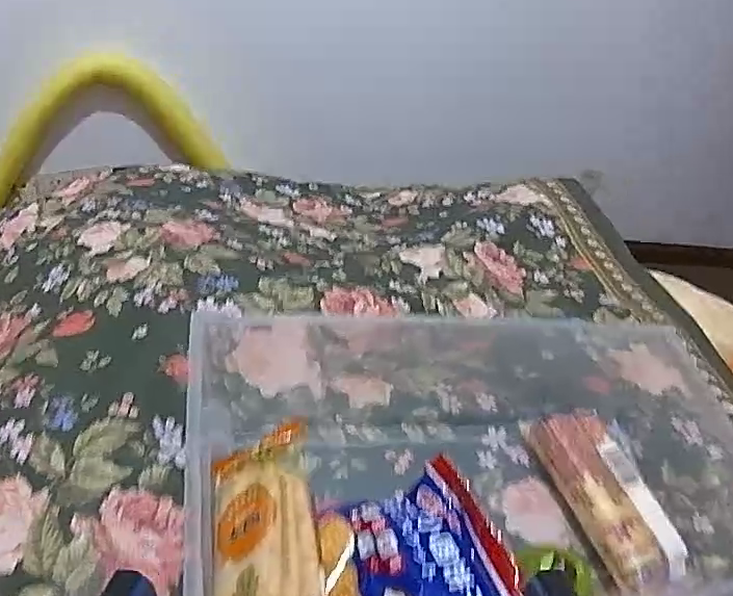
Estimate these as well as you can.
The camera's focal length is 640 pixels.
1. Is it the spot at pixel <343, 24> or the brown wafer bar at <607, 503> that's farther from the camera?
spot at pixel <343, 24>
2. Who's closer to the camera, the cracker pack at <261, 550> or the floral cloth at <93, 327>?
cracker pack
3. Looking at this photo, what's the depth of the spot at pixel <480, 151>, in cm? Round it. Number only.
159
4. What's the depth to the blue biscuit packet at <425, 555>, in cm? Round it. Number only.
22
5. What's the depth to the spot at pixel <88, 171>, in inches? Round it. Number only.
50
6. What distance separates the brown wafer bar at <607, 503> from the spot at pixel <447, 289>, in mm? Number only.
247
